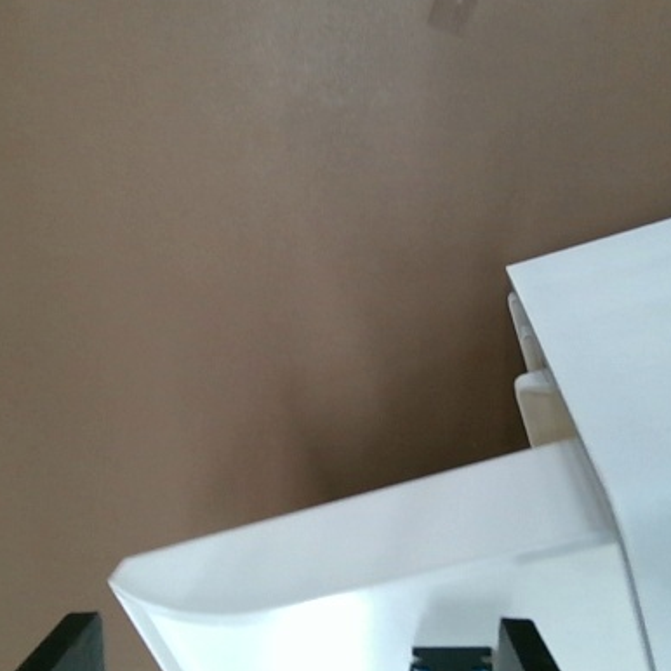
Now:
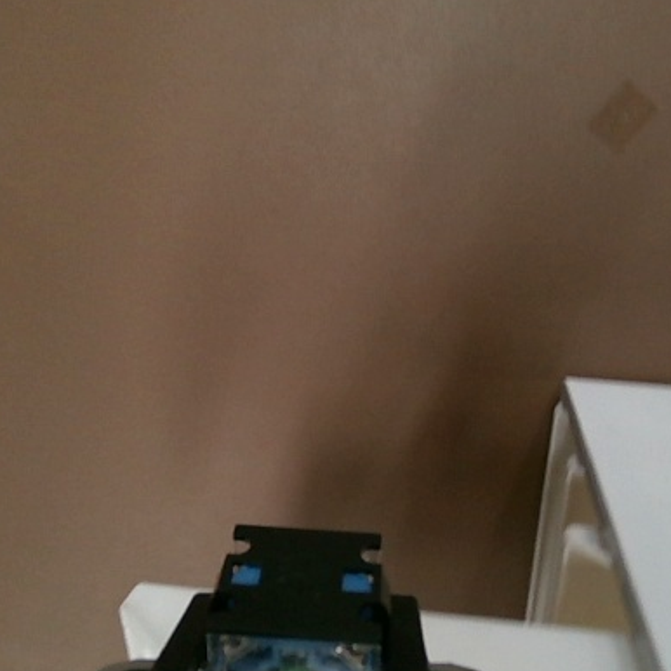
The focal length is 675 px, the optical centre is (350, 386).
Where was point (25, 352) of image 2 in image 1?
[21, 426]
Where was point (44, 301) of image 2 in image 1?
[21, 373]
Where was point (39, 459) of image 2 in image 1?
[69, 523]
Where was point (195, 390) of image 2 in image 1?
[179, 406]
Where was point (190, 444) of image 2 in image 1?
[193, 459]
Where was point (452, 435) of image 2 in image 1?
[426, 362]
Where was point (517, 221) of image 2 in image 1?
[400, 136]
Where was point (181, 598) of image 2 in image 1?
[160, 554]
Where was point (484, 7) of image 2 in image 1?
out of view
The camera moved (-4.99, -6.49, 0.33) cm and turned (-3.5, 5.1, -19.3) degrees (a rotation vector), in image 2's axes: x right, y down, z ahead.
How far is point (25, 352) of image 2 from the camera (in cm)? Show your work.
In image 1: (21, 426)
Lens distortion: small
Without the rotation = (21, 426) rotated by (3.5, -5.1, 19.3) degrees = (-44, 259)
Disparity in y = 259 - 352 = -93 px
Pixels from centre = 259 - 386 = -127 px
Depth = (focal length * move down - pixels from centre * move ahead) / disparity = (675 * (-6.49) - (-127) * 0.33) / (-93) = (-4380.75 - (-41.91)) / (-93) = -4338.84 / (-93) = 46.7 cm
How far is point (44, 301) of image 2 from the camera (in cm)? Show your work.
In image 1: (21, 373)
Lens distortion: small
Without the rotation = (21, 373) rotated by (3.5, -5.1, 19.3) degrees = (-27, 206)
Disparity in y = 206 - 301 = -95 px
Pixels from centre = 206 - 386 = -180 px
Depth = (focal length * move down - pixels from centre * move ahead) / disparity = (675 * (-6.49) - (-180) * 0.33) / (-95) = (-4380.75 - (-59.4)) / (-95) = -4321.35 / (-95) = 45.5 cm
